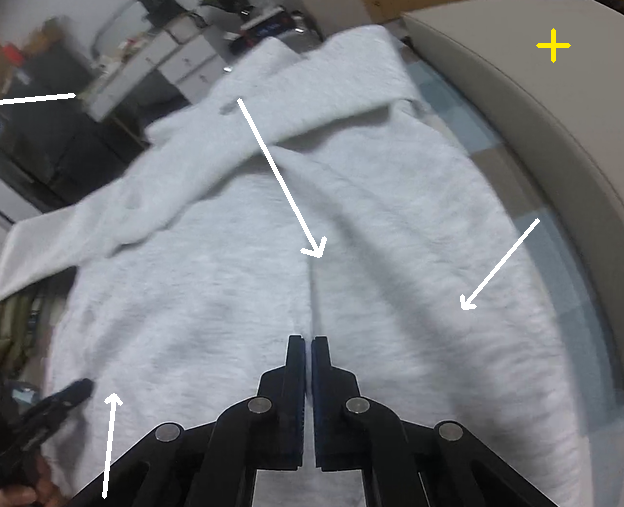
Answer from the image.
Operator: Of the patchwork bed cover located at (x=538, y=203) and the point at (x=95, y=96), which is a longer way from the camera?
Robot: The point at (x=95, y=96)
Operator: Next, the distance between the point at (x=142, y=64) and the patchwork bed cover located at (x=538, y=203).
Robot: 1.83 meters
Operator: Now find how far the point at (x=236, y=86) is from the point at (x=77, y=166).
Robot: 2.05 meters
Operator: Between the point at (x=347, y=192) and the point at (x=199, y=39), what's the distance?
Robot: 1.63 meters
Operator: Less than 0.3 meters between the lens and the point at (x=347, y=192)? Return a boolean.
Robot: True
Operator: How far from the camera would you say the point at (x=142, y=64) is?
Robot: 1.21 meters
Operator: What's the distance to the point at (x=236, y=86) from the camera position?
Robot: 0.37 meters
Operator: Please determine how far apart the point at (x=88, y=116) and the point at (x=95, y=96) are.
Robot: 0.19 meters
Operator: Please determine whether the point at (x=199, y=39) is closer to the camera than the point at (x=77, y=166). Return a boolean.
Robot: True
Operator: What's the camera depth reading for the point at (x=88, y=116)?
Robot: 1.40 meters
